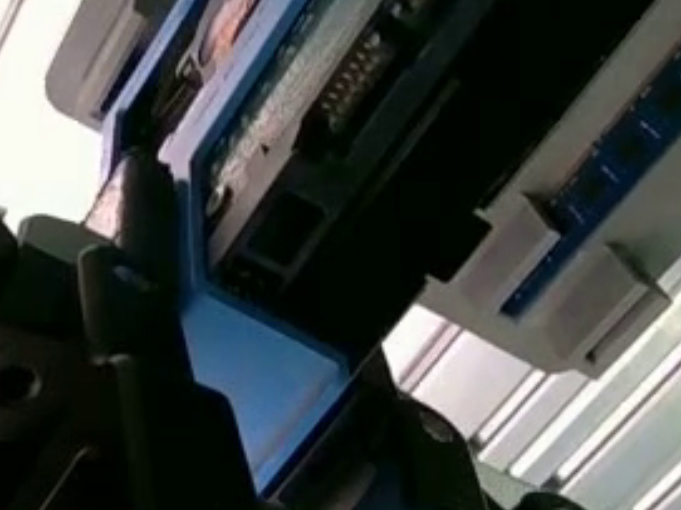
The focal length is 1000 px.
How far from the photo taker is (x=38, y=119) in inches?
11.86

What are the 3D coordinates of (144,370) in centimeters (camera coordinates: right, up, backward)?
(-1.9, -1.1, -9.6)

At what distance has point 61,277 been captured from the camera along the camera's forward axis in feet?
0.378

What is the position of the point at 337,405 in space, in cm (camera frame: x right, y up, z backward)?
(-0.1, -2.1, -13.7)

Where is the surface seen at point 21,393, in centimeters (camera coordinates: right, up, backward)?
(-3.6, -1.5, -10.8)

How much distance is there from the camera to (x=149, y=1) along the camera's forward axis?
28.0 centimetres

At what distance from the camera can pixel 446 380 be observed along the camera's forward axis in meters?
0.369

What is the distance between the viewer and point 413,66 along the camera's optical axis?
0.407 ft

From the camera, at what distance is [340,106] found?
126 millimetres

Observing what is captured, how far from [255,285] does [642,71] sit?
216 millimetres

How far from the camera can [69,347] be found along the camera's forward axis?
109 mm

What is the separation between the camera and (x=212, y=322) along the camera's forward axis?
126mm

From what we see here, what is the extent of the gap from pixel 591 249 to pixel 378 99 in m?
0.228

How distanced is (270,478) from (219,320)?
2.5 cm

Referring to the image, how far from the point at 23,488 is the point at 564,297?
0.873ft

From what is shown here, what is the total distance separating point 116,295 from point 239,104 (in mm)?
51

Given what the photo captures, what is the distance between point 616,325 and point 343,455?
218 millimetres

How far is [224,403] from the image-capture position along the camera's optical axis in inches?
3.92
